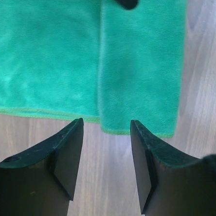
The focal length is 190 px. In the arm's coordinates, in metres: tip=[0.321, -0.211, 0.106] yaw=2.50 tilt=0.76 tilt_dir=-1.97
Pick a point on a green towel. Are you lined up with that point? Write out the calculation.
Green towel: at (29, 55)
Spot straight below the gripper: (119, 108)
Offset right in the image ≈ -0.122 m
Offset up in the image ≈ 0.061 m
Image right, in the arm's axes = (cos(yaw), sin(yaw)) = (cos(2.50), sin(2.50)) = (-0.801, 0.598)
Image up, in the arm's axes = (-sin(yaw), cos(yaw)) = (-0.598, -0.801)
Move = offset right · image right + offset up · image up = -0.122 · (-0.801, 0.598) + 0.061 · (-0.598, -0.801) = (0.061, -0.122) m
Target = tip + move = (0.321, -0.211) + (0.061, -0.122) = (0.382, -0.333) m
Length of the move = √(0.061² + (-0.122)²) = 0.136 m
Lined up (within 0.02 m)? 0.136 ≥ 0.02, so no
